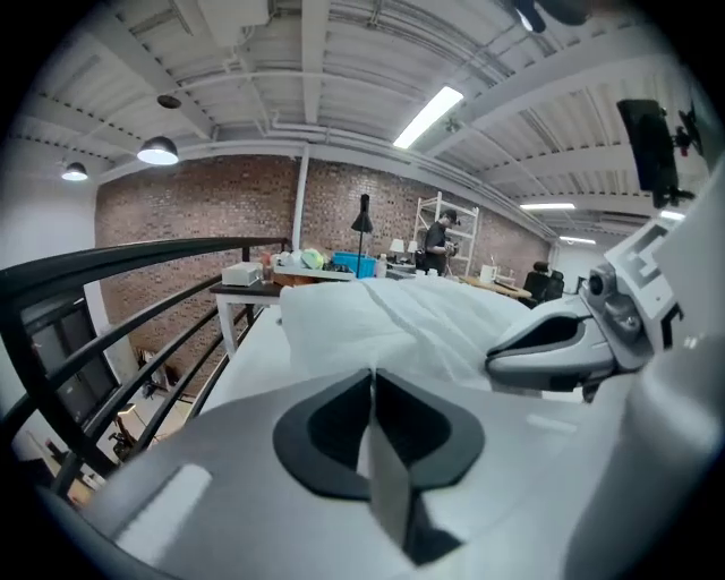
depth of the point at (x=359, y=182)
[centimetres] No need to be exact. Its depth is about 271 centimetres.
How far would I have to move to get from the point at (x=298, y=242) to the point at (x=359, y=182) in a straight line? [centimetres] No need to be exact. My estimate is 147 centimetres.
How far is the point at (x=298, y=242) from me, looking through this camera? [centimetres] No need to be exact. 261 centimetres.
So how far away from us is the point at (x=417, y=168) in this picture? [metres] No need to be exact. The point at (x=417, y=168) sits about 2.84 metres away.
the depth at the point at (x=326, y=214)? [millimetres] Roughly 2718 millimetres.
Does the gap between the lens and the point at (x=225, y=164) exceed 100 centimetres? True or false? true
